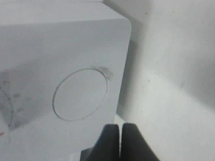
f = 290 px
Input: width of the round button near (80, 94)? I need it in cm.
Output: 3.5 centimeters
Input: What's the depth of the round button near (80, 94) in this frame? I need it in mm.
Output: 163 millimeters
